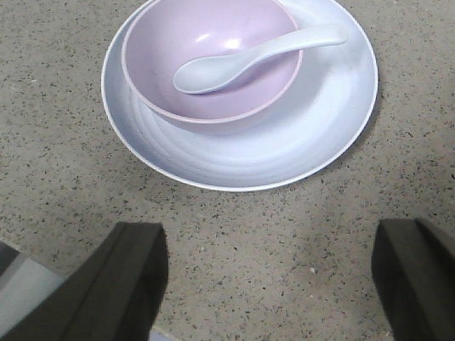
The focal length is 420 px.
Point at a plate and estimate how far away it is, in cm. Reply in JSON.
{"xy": [321, 114], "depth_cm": 35.2}
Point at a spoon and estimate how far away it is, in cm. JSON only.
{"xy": [205, 75], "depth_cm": 36.4}
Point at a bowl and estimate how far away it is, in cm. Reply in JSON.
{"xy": [213, 19], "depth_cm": 36.8}
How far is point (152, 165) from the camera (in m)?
0.301
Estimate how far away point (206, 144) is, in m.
0.337
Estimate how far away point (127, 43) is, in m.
0.317
